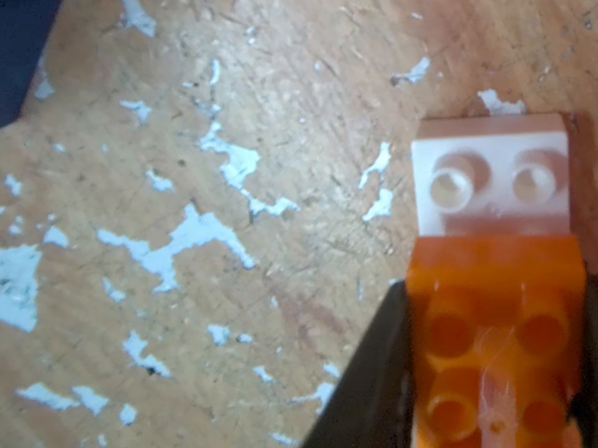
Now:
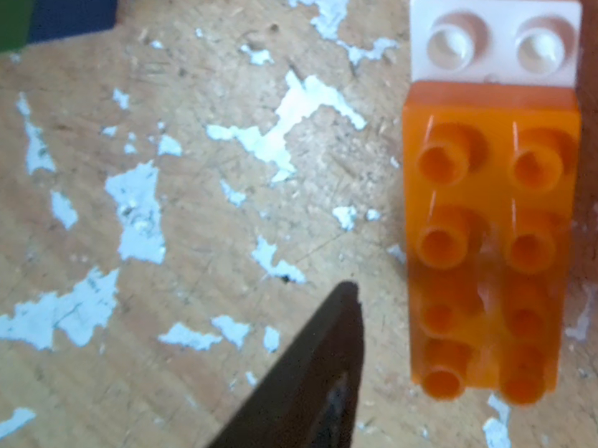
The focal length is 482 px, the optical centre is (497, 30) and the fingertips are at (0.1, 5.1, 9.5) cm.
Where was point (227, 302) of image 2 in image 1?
[90, 376]
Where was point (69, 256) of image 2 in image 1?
out of view
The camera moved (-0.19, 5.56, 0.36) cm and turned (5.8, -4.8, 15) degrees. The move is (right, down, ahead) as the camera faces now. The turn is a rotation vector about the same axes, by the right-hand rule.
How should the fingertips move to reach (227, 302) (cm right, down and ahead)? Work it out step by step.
In image 1: (90, 376)
Lens distortion: small
Without the rotation = (90, 376) rotated by (-5.8, 4.8, -15) degrees = (231, 527)
Disparity in y = 527 - 302 = 225 px
Pixels from centre = 527 - 30 = 497 px
Depth = (focal length * move down - pixels from centre * move ahead) / disparity = (482 * 5.56 - 497 * 0.36) / 225 = (2679.92 - 178.92) / 225 = 2501 / 225 = 11.1 cm
Right of the camera ~ -6.2 cm
Down from the camera ~ 5.8 cm
Offset = (right, down, depth) - fingertips = (-6.2, 5.8, 11.1) - (0.1, 5.1, 9.5) = (-6.3, 0.7, 1.6) cm
Between the fingers? no
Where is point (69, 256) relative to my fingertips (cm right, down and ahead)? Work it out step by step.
In image 1: out of view, so can't triangulate
Depth ~ 11.4 cm
Right of the camera ~ -10.2 cm
Down from the camera ~ 5.0 cm
Offset = (right, down, depth) - fingertips = (-10.2, 5.0, 11.4) - (0.1, 5.1, 9.5) = (-10.3, -0.1, 1.9) cm
Between the fingers? no
